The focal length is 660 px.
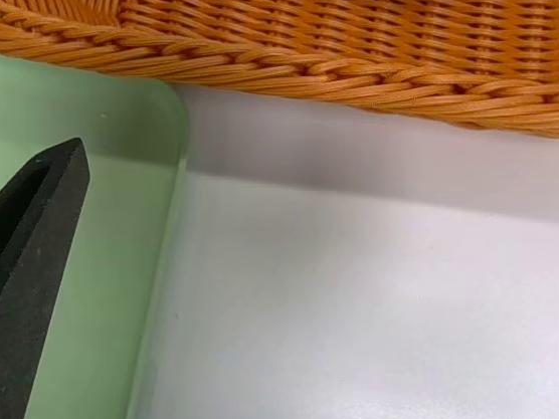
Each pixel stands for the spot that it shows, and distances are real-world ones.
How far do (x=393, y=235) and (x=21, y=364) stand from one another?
21.8 centimetres

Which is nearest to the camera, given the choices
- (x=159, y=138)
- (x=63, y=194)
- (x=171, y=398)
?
(x=63, y=194)

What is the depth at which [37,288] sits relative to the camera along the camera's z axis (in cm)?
10.2

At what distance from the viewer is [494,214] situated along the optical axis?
0.298 metres

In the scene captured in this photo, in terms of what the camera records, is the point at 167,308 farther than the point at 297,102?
No

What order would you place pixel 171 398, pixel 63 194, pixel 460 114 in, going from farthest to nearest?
1. pixel 171 398
2. pixel 460 114
3. pixel 63 194

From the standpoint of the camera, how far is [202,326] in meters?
0.282

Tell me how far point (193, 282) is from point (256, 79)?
11.0cm

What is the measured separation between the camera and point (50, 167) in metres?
0.114

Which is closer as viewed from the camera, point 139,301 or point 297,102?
point 139,301

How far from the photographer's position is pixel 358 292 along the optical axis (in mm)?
287

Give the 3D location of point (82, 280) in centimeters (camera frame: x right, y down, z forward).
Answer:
(-8.6, 3.1, 28.5)

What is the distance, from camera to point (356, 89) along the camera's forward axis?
209mm

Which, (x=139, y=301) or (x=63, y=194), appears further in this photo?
(x=139, y=301)

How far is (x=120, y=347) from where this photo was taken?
10.91 inches

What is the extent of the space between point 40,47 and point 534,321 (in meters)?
0.226

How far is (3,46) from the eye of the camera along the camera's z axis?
0.216 metres

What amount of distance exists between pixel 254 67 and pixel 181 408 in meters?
0.145

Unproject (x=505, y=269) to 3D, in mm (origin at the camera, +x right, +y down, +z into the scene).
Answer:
(100, 27, 291)

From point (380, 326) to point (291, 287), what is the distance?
0.042 m

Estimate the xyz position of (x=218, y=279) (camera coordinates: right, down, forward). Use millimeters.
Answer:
(-27, 31, 287)

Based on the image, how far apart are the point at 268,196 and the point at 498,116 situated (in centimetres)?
12.0

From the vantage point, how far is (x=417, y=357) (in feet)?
0.917
